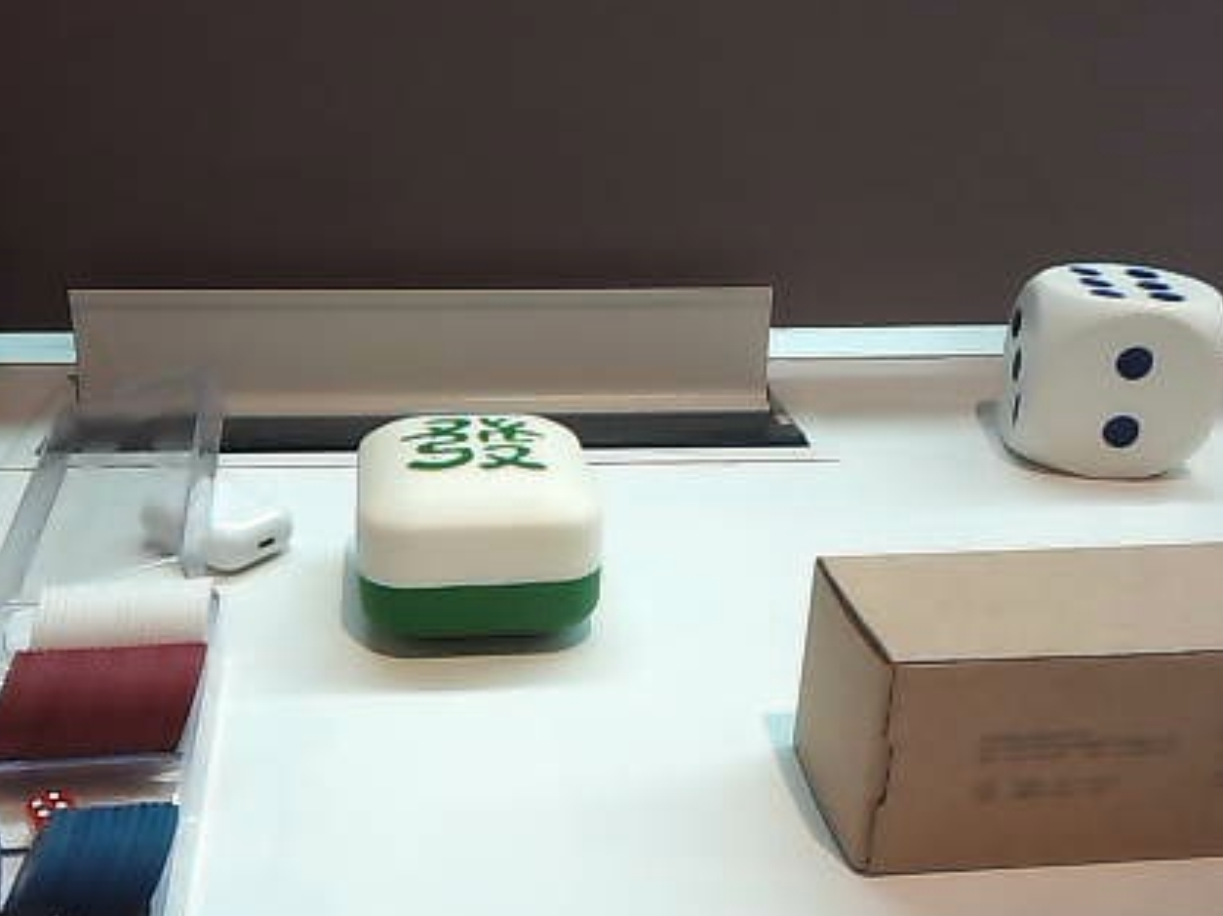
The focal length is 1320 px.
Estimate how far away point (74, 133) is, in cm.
67.6
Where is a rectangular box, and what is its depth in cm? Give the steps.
Pixel: (1078, 706)
Opposite edges: (1107, 550), (1117, 857)
Span in the image = sqrt((1117 - 1107)**2 + (857 - 550)**2) = 307 px
True span ~ 8.8 cm
Distance from the camera = focal length * true span / span in the image = 1320 * 8.8 / 307 = 37.8 cm
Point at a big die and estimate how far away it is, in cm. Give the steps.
Pixel: (1116, 355)
Opposite edges: (1103, 474), (1125, 264)
Span in the image = sqrt((1125 - 1103)**2 + (474 - 264)**2) = 211 px
True span ~ 10.1 cm
Distance from the camera = focal length * true span / span in the image = 1320 * 10.1 / 211 = 63.2 cm
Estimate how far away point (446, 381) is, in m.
0.707
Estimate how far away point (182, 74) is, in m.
0.665
